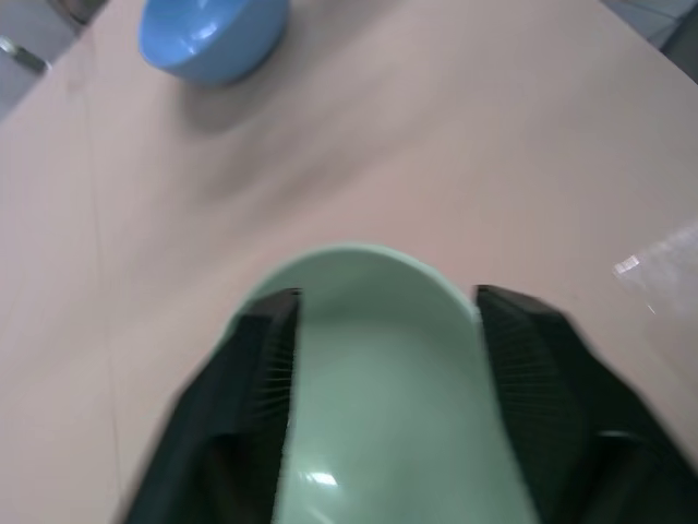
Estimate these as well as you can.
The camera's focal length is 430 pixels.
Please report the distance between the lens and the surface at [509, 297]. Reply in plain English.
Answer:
Maybe 89 millimeters.
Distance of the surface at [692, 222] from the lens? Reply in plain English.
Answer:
Depth: 172 millimeters.
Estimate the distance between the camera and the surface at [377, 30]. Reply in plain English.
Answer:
The surface at [377, 30] sits about 289 millimeters away.
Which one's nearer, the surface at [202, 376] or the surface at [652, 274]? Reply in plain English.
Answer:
The surface at [202, 376] is nearer.
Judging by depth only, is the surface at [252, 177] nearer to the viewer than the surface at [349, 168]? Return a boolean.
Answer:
False
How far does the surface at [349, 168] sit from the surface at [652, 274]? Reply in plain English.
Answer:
Around 168 millimeters, point to point.
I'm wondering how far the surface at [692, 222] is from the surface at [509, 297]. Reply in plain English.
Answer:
Roughly 137 millimeters.
